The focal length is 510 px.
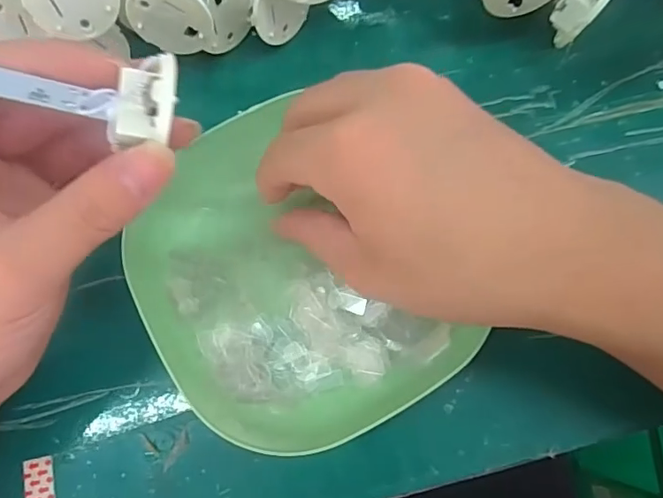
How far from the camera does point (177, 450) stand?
215mm

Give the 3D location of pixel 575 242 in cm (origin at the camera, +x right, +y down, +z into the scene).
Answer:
(7.4, -0.2, 16.1)

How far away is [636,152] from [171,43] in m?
0.233

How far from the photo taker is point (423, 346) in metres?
0.218

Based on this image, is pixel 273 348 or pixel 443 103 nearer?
pixel 443 103

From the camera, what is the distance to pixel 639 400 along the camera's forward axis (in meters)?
0.223

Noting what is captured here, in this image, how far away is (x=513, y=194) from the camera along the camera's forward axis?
0.158m

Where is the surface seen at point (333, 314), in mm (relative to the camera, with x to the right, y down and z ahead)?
(0, 29, 228)

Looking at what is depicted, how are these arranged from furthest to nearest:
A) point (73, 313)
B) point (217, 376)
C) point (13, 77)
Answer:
point (73, 313), point (217, 376), point (13, 77)

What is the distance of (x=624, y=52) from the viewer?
0.280m

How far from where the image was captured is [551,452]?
0.221m

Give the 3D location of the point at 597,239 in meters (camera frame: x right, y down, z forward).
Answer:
(0.082, -0.003, 0.163)

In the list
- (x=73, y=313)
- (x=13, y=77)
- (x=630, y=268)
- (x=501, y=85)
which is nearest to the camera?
(x=13, y=77)

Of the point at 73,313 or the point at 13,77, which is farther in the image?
the point at 73,313

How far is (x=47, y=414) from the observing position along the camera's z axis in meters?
0.217

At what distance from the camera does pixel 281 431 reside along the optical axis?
202 mm

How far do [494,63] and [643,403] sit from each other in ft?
0.575

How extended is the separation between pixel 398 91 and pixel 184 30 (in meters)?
0.128

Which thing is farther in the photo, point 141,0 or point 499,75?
point 499,75

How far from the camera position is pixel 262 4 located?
245 mm

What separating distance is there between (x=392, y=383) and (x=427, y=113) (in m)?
0.112

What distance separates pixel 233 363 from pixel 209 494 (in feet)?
0.181

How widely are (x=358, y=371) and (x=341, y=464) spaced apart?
4.1 cm
